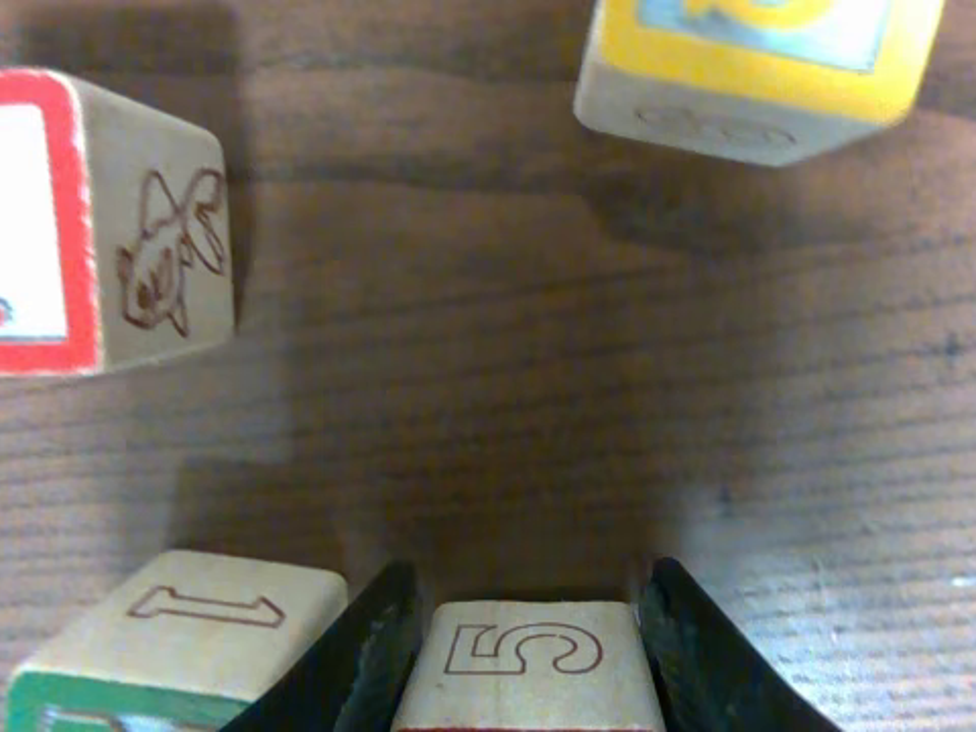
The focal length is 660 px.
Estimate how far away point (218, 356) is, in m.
0.096
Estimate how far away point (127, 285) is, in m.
0.070
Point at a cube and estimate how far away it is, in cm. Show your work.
Position in the image: (49, 271)
Edge pixels: (49, 72), (49, 373)
Size in the image = 373 − 72 = 301 px
Actual size ≈ 2.9 cm
Distance = focal length × actual size / size in the image = 660 × 2.9 / 301 = 6.4 cm
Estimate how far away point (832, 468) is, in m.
0.096
